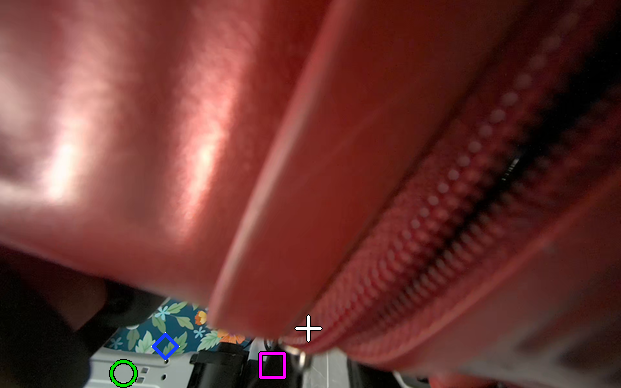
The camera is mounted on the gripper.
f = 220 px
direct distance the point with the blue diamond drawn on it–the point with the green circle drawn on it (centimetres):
35
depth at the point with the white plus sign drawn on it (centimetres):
5
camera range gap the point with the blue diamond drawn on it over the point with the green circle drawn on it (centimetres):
28
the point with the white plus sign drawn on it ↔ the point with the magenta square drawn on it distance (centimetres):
2
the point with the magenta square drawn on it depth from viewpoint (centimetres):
6
